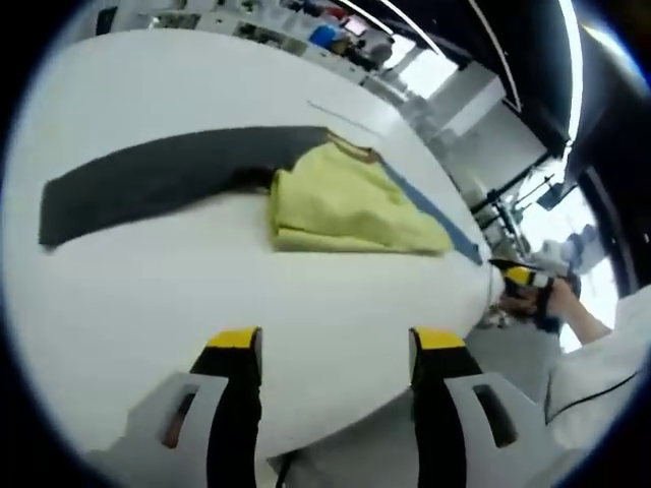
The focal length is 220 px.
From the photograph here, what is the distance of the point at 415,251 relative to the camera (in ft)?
1.131

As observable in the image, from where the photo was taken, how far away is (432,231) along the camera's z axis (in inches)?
14.96

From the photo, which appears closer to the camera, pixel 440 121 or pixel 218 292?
pixel 218 292

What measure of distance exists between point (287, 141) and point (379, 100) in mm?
1008

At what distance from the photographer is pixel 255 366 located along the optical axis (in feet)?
0.261

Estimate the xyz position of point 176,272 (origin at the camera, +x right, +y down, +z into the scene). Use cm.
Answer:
(-12.5, 2.7, 13.6)

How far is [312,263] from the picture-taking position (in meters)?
0.218

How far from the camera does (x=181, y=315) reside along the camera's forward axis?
123 mm

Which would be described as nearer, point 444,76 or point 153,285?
point 153,285

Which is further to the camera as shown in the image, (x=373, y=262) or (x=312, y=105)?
(x=312, y=105)

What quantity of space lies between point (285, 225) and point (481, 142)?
5272 mm

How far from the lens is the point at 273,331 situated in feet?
0.524

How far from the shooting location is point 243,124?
0.272m

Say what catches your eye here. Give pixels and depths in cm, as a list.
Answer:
- white table (153, 295): 11.5 cm
- folded yellow garment (341, 200): 24.4 cm
- long dark template (174, 178): 16.6 cm

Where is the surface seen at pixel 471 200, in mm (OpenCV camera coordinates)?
(1476, -411, 1968)

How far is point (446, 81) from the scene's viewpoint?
3.224 metres

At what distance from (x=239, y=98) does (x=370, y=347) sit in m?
0.437

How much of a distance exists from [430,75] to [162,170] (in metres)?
5.953
